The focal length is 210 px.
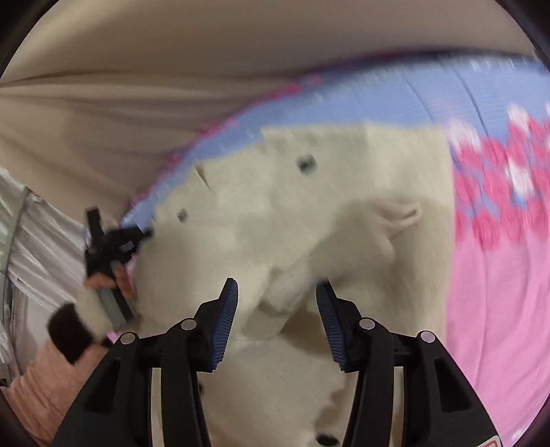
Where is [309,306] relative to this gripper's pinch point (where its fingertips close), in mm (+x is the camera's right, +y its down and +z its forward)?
(26, 23, 34)

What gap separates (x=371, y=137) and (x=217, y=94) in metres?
0.305

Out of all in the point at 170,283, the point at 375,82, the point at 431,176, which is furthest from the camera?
the point at 170,283

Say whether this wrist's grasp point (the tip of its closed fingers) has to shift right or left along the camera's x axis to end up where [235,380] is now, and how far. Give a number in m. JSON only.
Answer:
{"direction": "left", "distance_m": 0.041}

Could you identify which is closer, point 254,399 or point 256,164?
point 254,399

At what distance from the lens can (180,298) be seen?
0.263m

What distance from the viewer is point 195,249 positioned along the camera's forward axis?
0.906 feet

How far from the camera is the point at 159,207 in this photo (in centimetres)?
37.7

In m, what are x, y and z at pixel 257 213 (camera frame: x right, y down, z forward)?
(-0.019, -0.019, 0.230)

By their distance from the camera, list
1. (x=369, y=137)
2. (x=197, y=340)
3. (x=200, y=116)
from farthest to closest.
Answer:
(x=200, y=116) → (x=369, y=137) → (x=197, y=340)

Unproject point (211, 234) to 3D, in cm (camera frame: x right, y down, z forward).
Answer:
(-8.1, 0.4, 26.5)

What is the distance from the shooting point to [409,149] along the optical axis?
0.149 meters

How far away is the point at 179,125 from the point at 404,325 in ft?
1.726

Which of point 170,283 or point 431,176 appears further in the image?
point 170,283

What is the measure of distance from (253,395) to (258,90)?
45.7 centimetres

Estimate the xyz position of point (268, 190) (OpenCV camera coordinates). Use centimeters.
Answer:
(-0.7, -4.5, 23.2)

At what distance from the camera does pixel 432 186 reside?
0.435 feet

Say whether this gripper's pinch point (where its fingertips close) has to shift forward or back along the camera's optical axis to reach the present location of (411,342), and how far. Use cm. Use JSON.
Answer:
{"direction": "back", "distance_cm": 6.3}

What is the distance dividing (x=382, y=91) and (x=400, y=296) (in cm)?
22.8

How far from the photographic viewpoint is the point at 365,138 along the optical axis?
6.72 inches

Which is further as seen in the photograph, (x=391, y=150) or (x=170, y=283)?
(x=170, y=283)

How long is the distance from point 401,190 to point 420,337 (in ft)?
0.390

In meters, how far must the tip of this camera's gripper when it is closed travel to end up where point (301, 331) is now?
0.057

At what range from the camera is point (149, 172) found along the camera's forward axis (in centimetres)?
54.5

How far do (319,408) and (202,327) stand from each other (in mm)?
127

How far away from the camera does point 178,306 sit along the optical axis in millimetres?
260

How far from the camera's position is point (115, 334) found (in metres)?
0.215
